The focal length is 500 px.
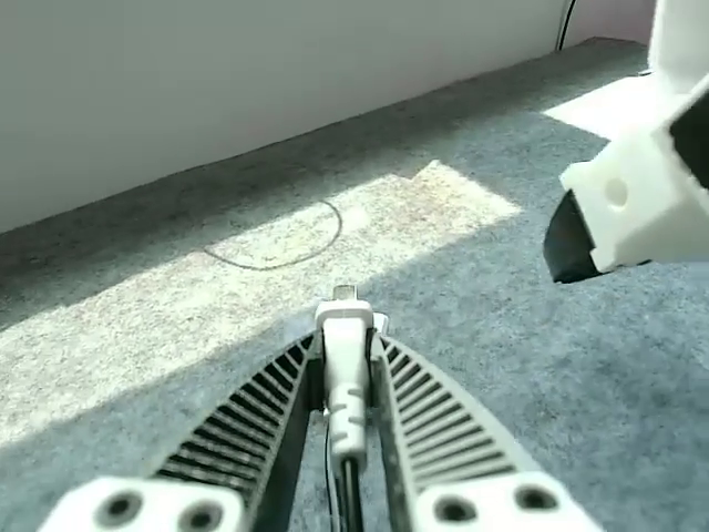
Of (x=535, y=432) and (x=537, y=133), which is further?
(x=537, y=133)

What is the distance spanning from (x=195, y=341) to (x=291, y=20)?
29.7cm

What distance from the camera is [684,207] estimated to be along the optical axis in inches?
5.23

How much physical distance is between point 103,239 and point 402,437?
1.126ft

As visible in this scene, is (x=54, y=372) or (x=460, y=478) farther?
(x=54, y=372)

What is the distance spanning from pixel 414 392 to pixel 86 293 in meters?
0.287

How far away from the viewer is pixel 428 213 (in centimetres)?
36.1

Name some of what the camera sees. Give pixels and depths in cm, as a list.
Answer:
- white two-prong plug (346,382): 12.1 cm

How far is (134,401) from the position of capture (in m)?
0.249

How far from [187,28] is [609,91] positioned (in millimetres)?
406

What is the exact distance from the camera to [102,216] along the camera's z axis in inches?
15.52

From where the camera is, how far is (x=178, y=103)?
1.357 feet

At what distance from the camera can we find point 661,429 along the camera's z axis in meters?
0.214

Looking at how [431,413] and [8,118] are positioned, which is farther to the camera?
[8,118]

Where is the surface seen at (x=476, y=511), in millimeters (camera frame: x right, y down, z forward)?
(17, 34, 69)

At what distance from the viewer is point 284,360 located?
0.116 m

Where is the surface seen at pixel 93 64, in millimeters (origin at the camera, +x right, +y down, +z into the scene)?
(-191, -148, 368)

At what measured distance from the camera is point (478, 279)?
11.77 inches
